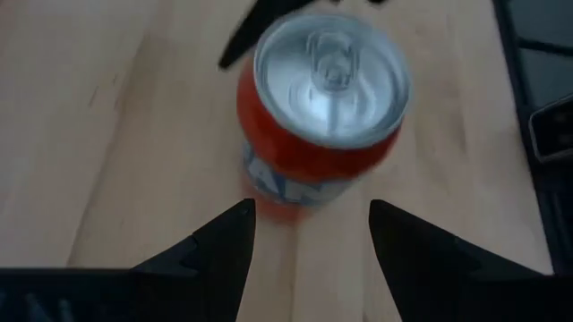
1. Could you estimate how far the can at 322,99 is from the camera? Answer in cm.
10.7 cm.
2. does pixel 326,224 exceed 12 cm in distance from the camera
Yes.
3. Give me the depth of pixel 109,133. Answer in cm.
20.5 cm.
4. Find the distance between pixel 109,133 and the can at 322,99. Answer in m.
0.172 m.
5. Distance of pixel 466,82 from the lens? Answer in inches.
10.8 in.
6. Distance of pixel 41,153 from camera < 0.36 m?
Yes.
